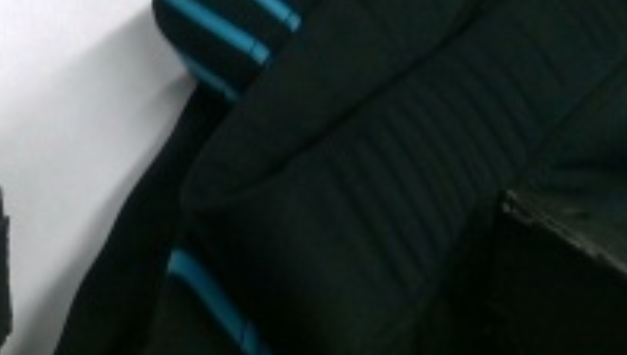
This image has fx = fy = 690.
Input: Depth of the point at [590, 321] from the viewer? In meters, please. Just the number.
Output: 0.08
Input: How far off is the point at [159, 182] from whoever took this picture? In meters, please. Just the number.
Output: 0.11
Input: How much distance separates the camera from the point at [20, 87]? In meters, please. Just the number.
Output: 0.13
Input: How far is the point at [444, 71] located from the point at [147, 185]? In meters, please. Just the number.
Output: 0.05
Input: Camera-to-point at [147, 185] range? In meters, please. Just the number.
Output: 0.12
